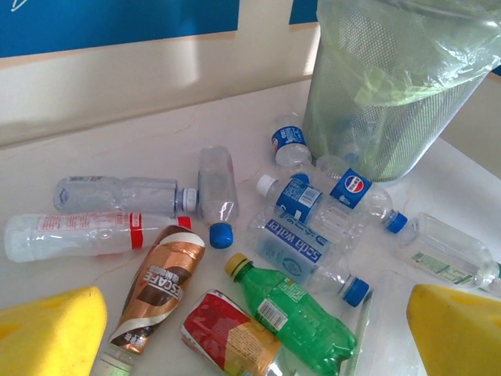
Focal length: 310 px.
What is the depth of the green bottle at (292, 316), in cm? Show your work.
Physical size ≈ 15.5 cm
Edge pixels: (228, 260), (342, 360)
Apparent size = √((342 − 228)² + (360 − 260)²) = 152 px
Distance = focal length × physical size ÷ apparent size = 310 × 15.5 ÷ 152 = 31.6 cm
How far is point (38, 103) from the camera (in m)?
0.510
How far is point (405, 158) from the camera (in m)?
0.481
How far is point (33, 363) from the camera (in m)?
0.066
